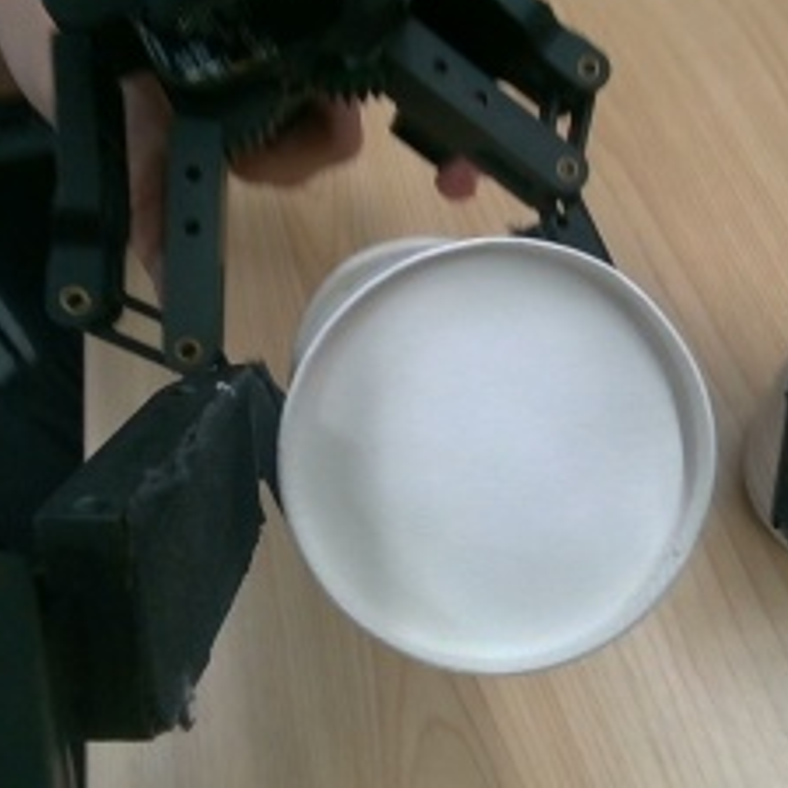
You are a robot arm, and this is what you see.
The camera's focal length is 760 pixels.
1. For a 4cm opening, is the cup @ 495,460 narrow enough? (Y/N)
N
